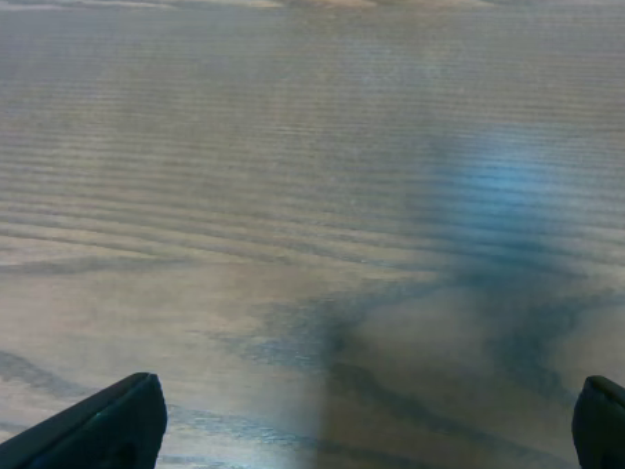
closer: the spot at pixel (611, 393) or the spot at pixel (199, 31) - The spot at pixel (611, 393)
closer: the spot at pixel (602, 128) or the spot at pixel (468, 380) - The spot at pixel (468, 380)
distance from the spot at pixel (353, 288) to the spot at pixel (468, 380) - 6.4 cm
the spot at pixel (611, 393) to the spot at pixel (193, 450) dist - 16.8 cm
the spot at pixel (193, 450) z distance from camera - 19.2 cm
